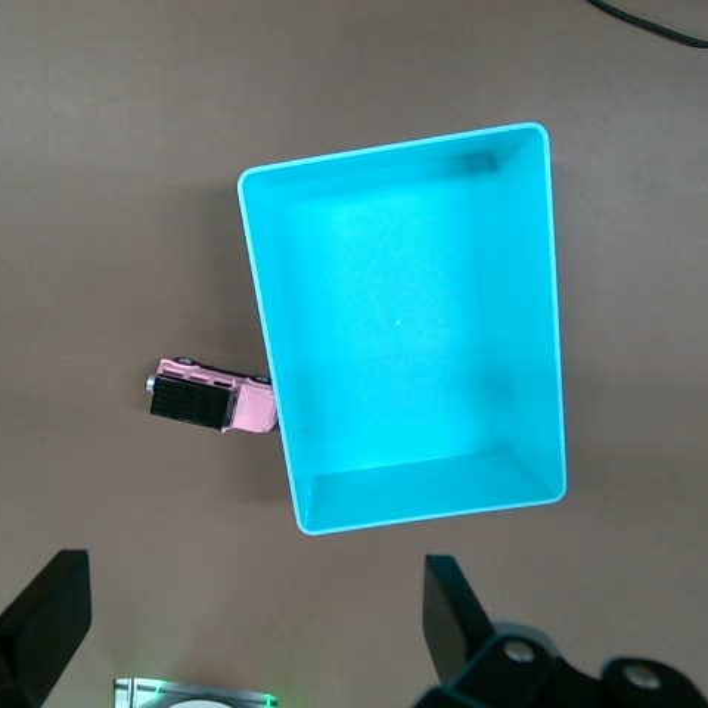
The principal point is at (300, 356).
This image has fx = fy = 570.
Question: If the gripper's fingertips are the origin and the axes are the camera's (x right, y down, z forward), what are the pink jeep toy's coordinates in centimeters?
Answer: (-8.5, -2.3, 38.2)

